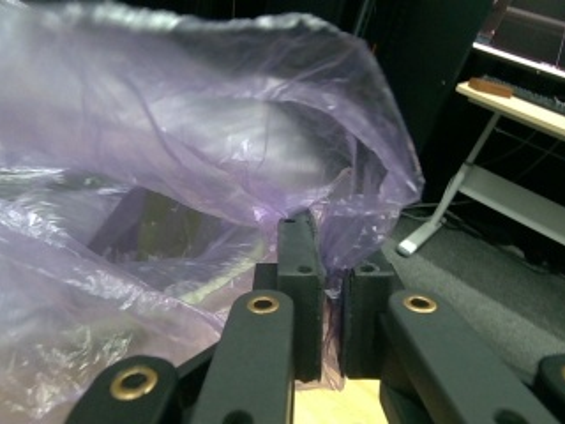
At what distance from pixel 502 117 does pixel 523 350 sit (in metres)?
0.95

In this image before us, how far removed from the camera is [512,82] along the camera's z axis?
1563 millimetres

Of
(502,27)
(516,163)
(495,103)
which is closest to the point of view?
(495,103)

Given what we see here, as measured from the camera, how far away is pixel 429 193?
1973 millimetres

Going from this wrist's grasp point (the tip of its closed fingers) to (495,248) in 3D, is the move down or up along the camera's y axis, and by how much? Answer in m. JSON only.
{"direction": "down", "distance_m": 0.179}

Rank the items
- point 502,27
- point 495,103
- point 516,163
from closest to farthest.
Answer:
point 495,103
point 502,27
point 516,163

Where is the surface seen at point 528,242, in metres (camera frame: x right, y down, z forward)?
(1.248, 0.156, 1.926)

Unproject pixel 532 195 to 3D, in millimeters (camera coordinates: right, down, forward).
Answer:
(1130, -76, 1719)

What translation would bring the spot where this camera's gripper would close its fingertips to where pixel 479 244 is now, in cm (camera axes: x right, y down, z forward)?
(99.8, 16.1, 183.9)

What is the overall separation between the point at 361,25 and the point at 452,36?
56.8 cm

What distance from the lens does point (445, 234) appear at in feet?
6.41

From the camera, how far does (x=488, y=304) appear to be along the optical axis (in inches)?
61.79

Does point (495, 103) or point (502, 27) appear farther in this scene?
point (502, 27)

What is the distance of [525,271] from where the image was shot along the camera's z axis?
184.9 centimetres

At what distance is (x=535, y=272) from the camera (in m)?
1.86

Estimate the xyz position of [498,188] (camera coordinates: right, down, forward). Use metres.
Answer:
(0.996, -0.110, 1.754)

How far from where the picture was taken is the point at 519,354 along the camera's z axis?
4.537 ft

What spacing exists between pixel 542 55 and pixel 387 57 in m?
0.64

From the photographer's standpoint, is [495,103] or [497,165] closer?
[495,103]

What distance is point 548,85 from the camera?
1508 mm

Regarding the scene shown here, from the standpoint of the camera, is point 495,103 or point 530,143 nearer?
point 495,103

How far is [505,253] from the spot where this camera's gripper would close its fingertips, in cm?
215.8

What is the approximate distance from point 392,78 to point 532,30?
56.1cm

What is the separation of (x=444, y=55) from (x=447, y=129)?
0.32 metres

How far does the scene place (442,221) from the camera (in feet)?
6.57

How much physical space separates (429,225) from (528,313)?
1.847 ft
